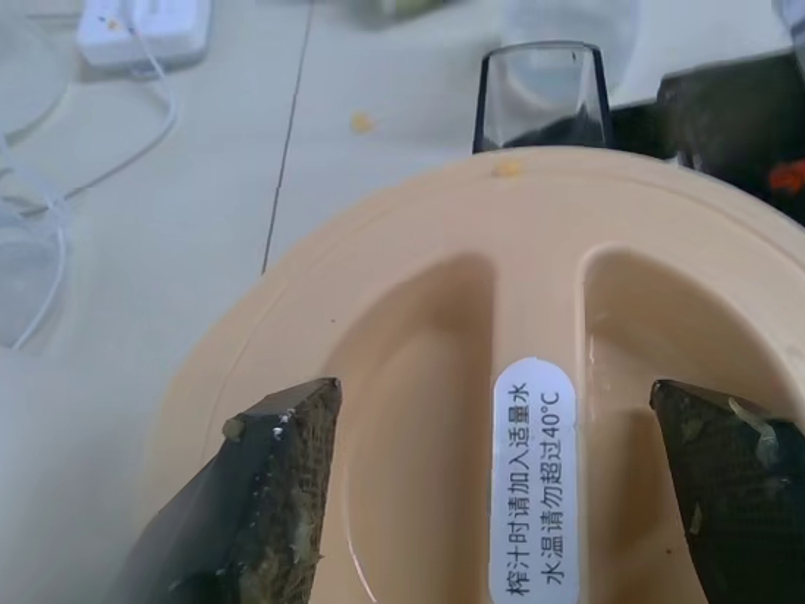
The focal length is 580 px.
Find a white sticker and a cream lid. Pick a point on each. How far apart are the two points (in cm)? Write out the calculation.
White sticker: pixel (534, 494), depth ≈ 8.7 cm
Cream lid: pixel (562, 439), depth ≈ 9.0 cm
Gap across the image ≈ 0.9 cm
Depth gap = 9.0 − 8.7 = 0.3 cm
Distance = √(gap across the image² + depth gap²) = √(0.9² + 0.3²) = 0.9 cm
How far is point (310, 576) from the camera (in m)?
0.083
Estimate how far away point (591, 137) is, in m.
0.147
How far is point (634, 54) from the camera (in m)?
0.374
